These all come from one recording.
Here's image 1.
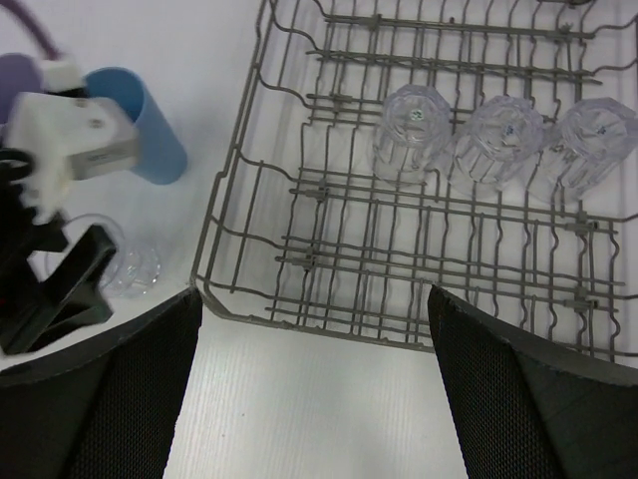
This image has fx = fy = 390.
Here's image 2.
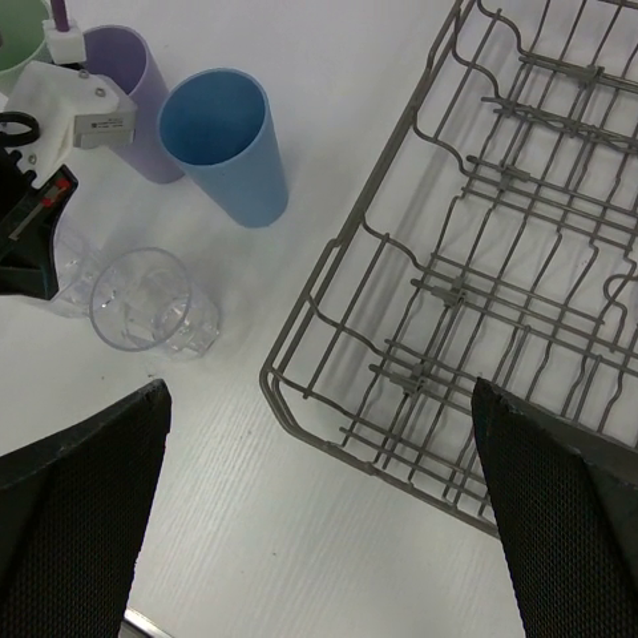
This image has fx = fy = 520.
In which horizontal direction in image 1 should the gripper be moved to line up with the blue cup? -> left
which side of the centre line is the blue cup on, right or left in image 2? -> left
